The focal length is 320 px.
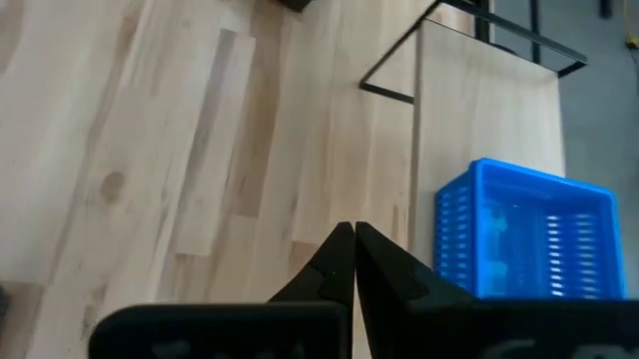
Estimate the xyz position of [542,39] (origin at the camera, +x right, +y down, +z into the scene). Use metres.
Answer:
(0.228, -0.149, 0.338)

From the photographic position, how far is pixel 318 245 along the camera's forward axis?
15.66 inches

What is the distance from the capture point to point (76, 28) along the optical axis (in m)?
0.346

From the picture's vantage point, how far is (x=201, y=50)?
0.391 metres

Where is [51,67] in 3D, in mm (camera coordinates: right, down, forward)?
(-283, -116, 330)

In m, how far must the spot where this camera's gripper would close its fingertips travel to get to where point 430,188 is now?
0.204

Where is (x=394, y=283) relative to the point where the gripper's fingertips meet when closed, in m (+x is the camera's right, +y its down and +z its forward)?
(0.003, 0.002, -0.043)

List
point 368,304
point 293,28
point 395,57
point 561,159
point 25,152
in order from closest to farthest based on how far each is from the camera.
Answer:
point 368,304 → point 25,152 → point 561,159 → point 293,28 → point 395,57

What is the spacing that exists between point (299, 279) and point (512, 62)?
40.2 cm

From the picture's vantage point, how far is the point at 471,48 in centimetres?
34.7

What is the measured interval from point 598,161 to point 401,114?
213.7cm

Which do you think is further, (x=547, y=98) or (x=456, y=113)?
(x=547, y=98)

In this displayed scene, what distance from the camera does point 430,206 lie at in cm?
29.0

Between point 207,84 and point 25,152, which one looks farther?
point 207,84

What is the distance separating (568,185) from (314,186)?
26.0cm

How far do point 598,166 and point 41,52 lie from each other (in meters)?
2.530

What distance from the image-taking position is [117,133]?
1.118 feet

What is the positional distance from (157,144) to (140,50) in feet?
0.367

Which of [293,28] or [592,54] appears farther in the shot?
[592,54]

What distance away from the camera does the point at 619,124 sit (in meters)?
2.108

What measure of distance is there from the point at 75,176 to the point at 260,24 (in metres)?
0.280

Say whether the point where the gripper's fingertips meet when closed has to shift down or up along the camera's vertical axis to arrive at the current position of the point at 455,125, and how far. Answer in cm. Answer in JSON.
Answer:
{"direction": "up", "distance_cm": 7.3}

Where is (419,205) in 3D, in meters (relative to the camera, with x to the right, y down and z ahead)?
(0.083, 0.023, 0.287)

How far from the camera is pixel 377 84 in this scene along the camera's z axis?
47.7cm

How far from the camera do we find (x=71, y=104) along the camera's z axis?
330mm

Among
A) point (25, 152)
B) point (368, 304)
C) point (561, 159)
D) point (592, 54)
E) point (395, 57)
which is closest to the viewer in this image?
point (368, 304)

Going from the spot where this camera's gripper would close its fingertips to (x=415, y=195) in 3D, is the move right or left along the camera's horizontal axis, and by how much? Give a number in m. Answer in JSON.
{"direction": "right", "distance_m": 0.069}
